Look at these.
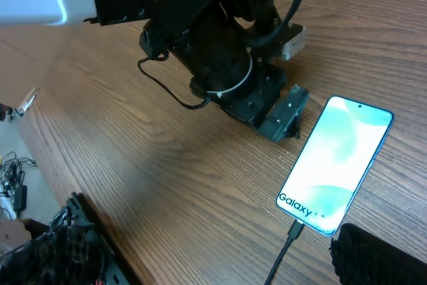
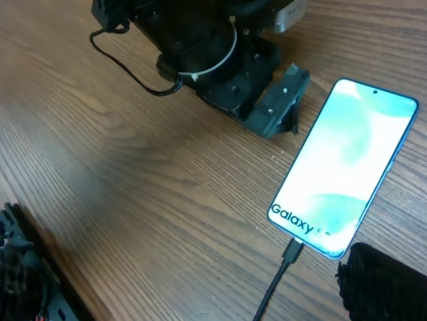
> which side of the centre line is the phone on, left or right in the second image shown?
right
